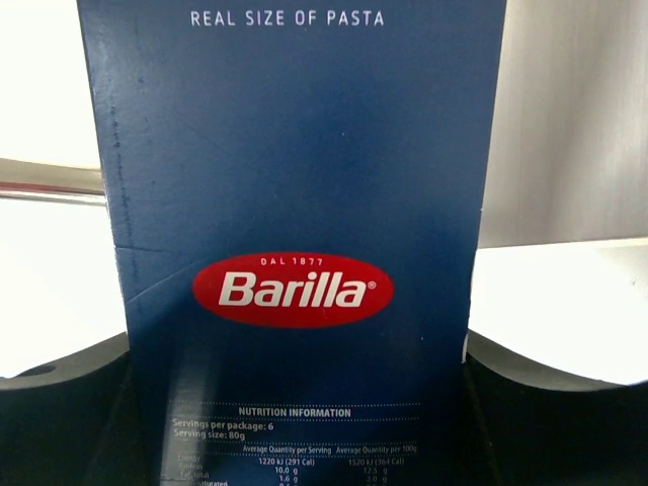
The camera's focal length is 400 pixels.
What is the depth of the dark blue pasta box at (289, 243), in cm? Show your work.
Physical size ≈ 6.6 cm
Opposite edges: (114, 243), (477, 243)
Size in the image = 477 - 114 = 363 px
Depth = focal length * physical size / size in the image = 400 * 6.6 / 363 = 7.3 cm
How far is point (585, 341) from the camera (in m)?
0.204
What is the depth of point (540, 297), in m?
0.241
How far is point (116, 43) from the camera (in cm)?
6.3
